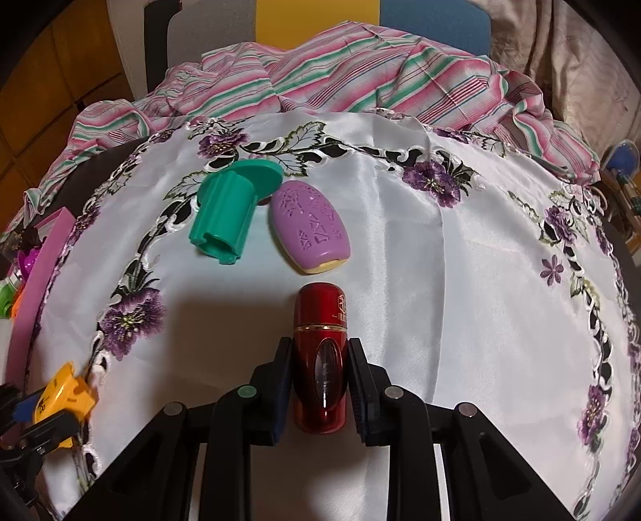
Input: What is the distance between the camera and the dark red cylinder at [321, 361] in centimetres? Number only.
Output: 10.2
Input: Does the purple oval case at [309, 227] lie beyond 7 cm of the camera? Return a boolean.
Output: true
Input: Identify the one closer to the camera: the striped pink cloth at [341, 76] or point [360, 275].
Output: point [360, 275]
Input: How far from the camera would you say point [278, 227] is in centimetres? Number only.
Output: 15.2
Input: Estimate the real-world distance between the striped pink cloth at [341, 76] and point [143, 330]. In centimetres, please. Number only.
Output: 52.5
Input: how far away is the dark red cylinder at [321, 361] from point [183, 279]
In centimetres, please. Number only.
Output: 11.1
